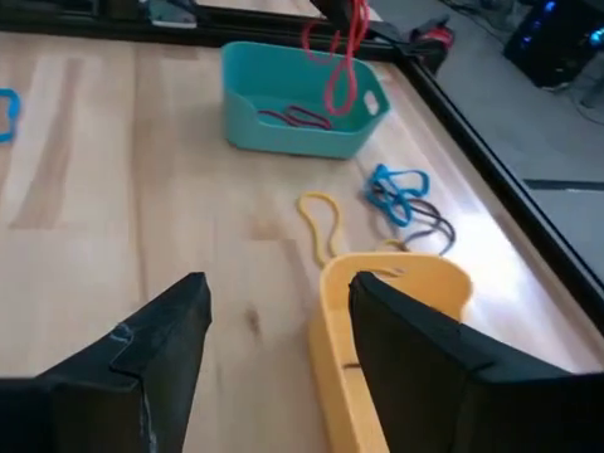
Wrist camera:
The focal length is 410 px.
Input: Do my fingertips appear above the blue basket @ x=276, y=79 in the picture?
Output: Nope.
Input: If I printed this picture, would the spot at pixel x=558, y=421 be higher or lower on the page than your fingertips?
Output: The spot at pixel x=558, y=421 is lower in the picture.
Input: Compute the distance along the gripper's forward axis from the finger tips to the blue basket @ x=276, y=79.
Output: Something like 365 mm.
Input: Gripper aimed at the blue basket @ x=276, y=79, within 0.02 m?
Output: Nope.
